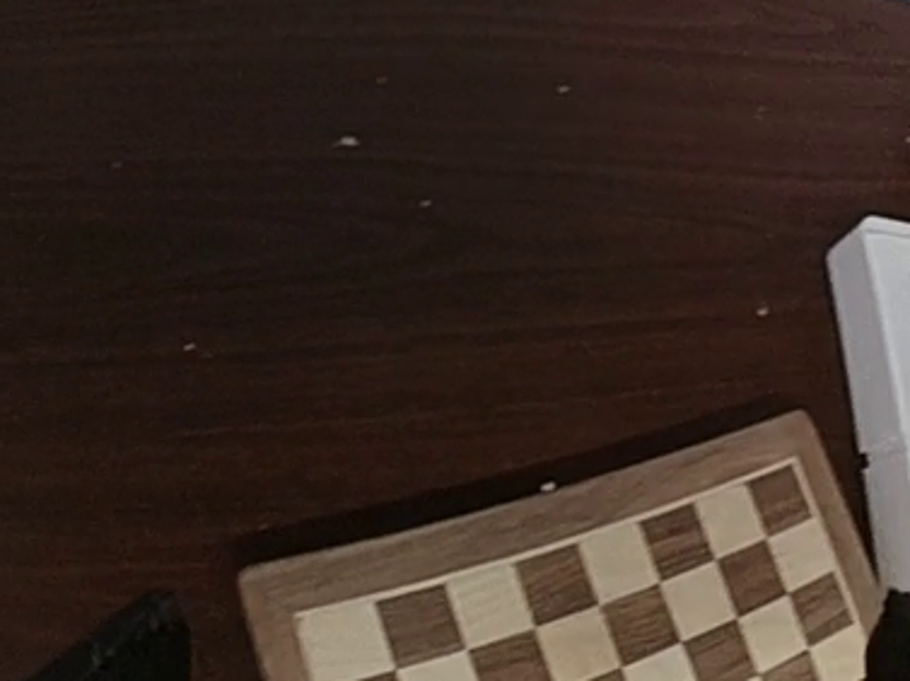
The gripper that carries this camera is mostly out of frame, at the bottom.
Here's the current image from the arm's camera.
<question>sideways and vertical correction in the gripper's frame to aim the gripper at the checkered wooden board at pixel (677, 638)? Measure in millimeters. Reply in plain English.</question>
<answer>The sideways and vertical offset from the gripper's axis to the checkered wooden board at pixel (677, 638) is 65 mm right and 213 mm down.</answer>
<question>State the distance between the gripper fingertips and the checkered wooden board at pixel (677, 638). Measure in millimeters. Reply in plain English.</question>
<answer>Right now, the checkered wooden board at pixel (677, 638) is 273 mm from the gripper tips.</answer>
